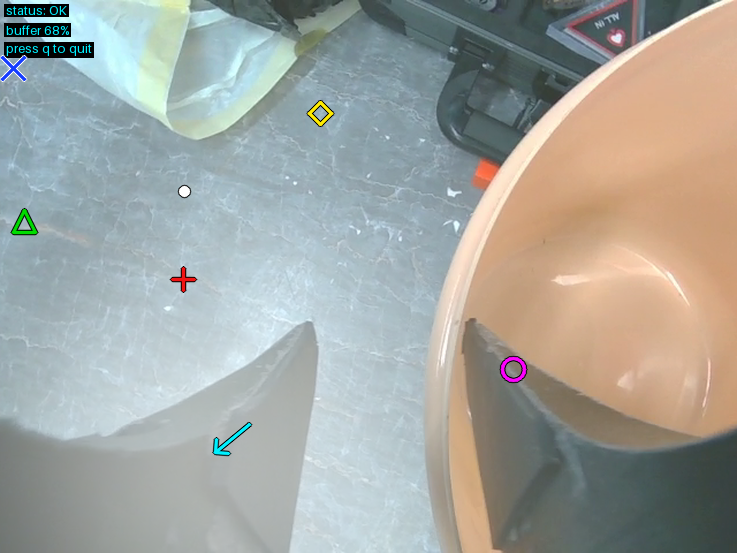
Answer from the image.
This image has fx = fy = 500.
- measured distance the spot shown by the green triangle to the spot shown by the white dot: 12.5 centimeters
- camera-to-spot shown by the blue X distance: 40.6 centimeters
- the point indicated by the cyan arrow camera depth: 6.7 centimeters
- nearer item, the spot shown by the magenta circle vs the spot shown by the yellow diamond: the spot shown by the magenta circle
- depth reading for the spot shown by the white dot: 38.4 centimeters
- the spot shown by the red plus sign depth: 37.7 centimeters
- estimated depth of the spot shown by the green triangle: 39.1 centimeters
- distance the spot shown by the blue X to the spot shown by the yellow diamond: 24.8 centimeters
